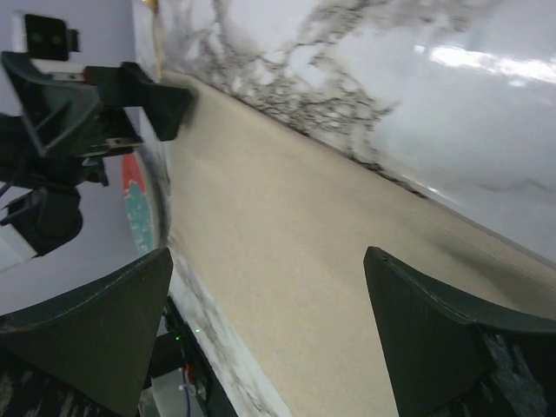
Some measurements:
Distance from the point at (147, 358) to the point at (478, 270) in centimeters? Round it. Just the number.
14
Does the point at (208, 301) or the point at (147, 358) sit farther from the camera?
point at (208, 301)
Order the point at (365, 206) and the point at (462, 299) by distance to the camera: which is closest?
point at (462, 299)
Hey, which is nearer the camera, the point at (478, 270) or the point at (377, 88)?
point at (478, 270)
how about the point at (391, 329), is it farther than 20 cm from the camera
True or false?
false
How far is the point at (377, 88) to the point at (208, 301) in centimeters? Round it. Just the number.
36
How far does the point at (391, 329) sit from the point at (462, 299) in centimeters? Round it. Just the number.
3
